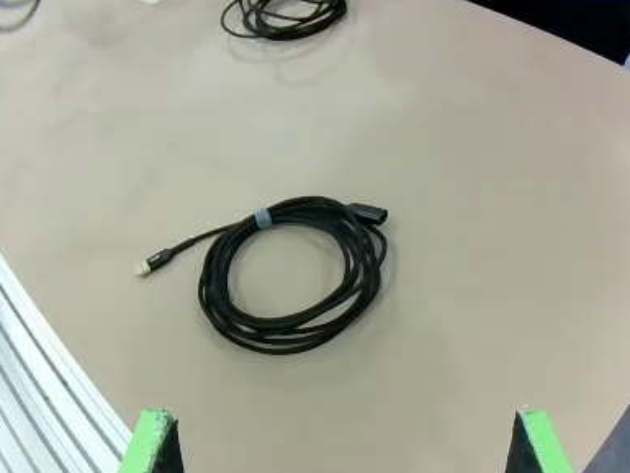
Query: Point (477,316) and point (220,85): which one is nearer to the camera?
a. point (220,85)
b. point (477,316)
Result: b.
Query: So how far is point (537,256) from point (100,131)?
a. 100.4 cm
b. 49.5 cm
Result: b.
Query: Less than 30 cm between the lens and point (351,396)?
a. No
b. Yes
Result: a.
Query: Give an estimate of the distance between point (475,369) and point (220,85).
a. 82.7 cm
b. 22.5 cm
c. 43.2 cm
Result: c.
